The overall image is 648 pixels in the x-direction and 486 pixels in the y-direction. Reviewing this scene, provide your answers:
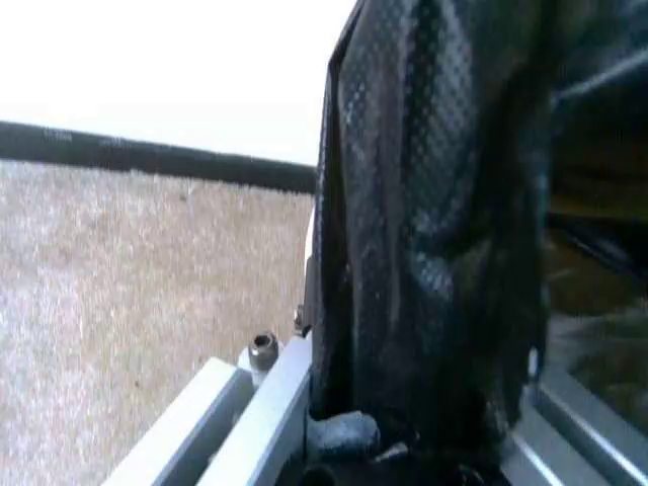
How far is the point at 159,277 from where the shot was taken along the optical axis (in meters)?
0.465

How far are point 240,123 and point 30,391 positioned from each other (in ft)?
1.155

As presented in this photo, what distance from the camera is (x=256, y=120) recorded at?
0.477 meters

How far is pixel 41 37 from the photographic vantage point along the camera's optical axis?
1.189 feet

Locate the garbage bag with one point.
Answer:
(435,224)

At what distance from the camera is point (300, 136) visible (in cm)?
50.7

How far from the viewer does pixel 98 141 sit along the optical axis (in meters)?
0.465

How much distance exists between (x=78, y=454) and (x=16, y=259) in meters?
0.210

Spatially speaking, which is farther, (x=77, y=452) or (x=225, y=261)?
(x=225, y=261)

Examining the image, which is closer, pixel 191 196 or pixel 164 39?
pixel 164 39

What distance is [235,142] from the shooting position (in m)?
0.499

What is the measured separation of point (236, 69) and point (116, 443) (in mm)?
366

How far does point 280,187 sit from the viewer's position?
1.888ft

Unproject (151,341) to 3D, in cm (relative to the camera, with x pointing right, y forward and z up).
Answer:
(-22.7, 43.1, -9.5)

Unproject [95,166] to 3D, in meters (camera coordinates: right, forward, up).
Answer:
(-0.345, 0.491, 0.090)

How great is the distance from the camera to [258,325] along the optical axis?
0.479 meters

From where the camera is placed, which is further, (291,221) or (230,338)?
(291,221)

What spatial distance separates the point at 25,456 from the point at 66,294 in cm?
14.2
